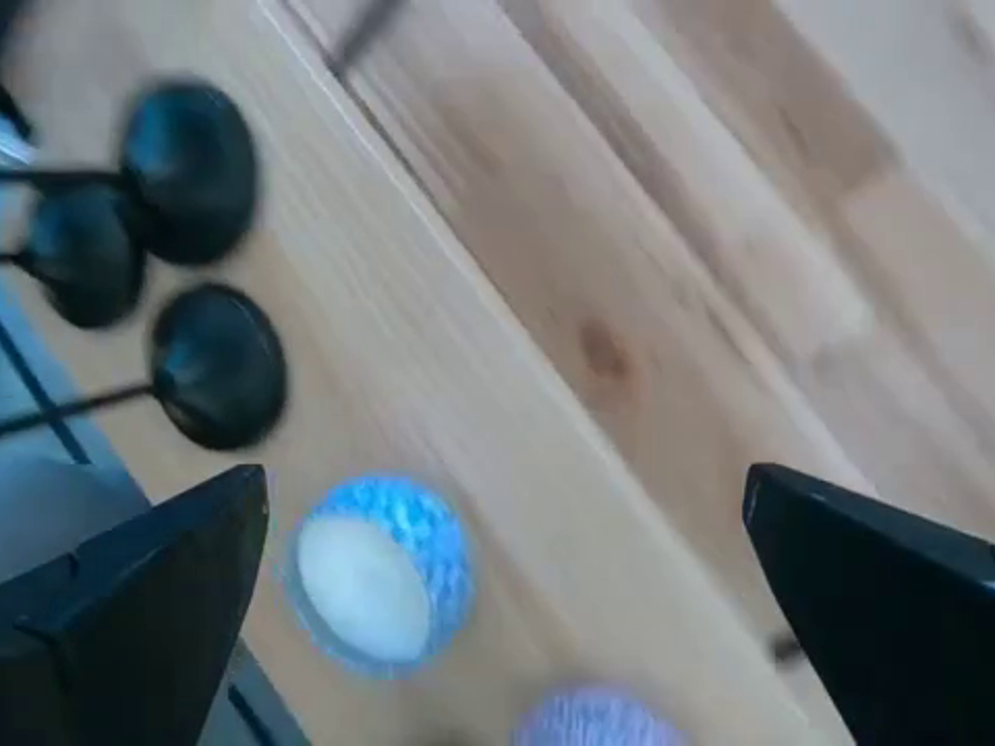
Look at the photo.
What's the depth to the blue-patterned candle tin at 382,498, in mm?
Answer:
222 millimetres
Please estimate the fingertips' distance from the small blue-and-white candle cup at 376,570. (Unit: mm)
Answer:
120 millimetres
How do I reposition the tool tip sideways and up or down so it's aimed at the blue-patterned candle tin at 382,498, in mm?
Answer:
35 millimetres to the left, 61 millimetres down
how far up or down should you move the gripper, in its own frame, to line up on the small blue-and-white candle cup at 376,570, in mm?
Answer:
79 millimetres down
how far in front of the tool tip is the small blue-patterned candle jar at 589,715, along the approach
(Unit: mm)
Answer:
58 millimetres
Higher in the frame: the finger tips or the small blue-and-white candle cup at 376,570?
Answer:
the finger tips
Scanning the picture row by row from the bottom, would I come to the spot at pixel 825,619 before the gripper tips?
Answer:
yes
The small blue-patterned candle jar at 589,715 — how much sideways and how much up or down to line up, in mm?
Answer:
30 millimetres to the right, 114 millimetres down
